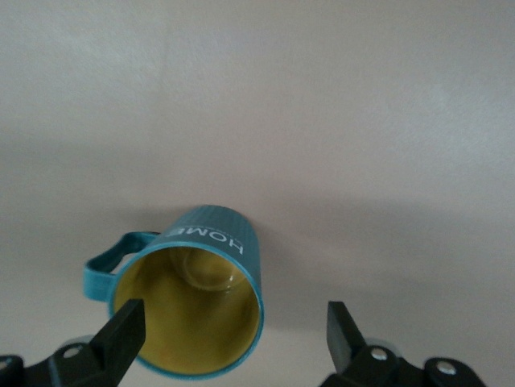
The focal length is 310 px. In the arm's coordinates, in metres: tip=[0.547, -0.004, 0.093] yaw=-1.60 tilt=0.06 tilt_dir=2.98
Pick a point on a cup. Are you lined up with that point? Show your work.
Cup: pixel (192, 310)
Spot straight below the gripper: (246, 246)
Offset right in the picture ≈ -0.038 m
Offset up in the picture ≈ -0.035 m
Picture right, in the arm's axes = (cos(yaw), sin(yaw)) = (cos(-1.60), sin(-1.60)) = (-0.029, -1.000)
Picture up, in the arm's axes = (-sin(yaw), cos(yaw)) = (1.000, -0.029)
Move = offset right · picture right + offset up · picture up = -0.038 · (-0.029, -1.000) + (-0.035) · (1.000, -0.029) = (-0.034, 0.039) m
Goal = tip + move = (0.547, -0.004) + (-0.034, 0.039) = (0.513, 0.035) m
Distance to move = √((-0.034)² + 0.039²) = 0.052 m
Lined up (within 0.02 m)? 0.052 ≥ 0.02, so no
